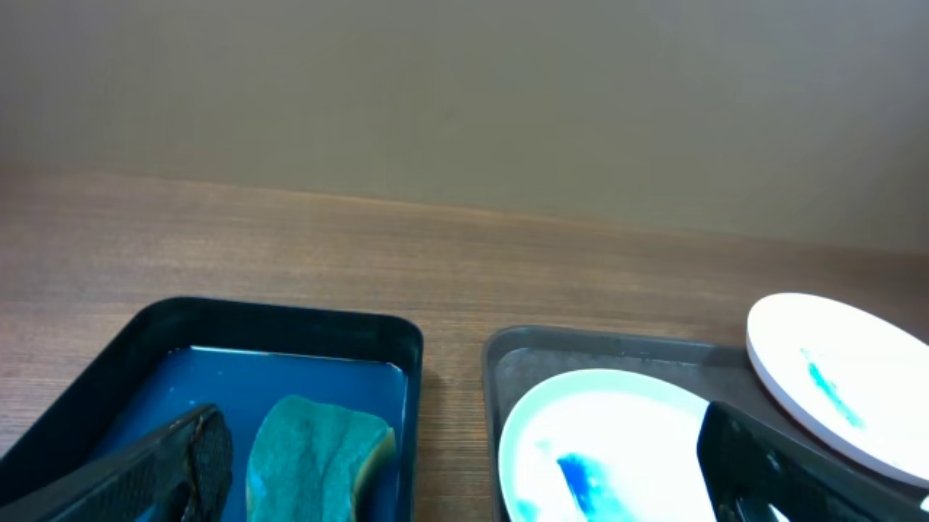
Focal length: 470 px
shift to point the fingers at the green sponge @ 324,447 - left 2.9 in / down 4.9 in
TCP correction for the blue-smeared plate @ 598,463 - right 3.3 in / down 6.8 in
the tray @ 530,353 lateral side relative to the gripper - right
the green sponge @ 324,447 ahead of fingertips along the tool axis - 4.3 in
lens-to-tray @ 530,353 distance - 15.2 in
